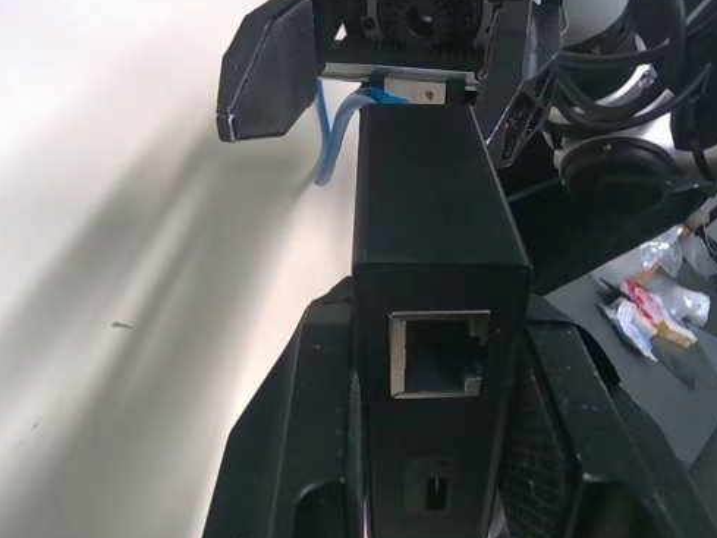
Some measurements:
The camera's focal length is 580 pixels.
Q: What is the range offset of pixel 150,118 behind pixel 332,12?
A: ~11.8 centimeters
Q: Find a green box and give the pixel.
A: not in view
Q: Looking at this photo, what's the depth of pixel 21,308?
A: ~18.8 centimeters
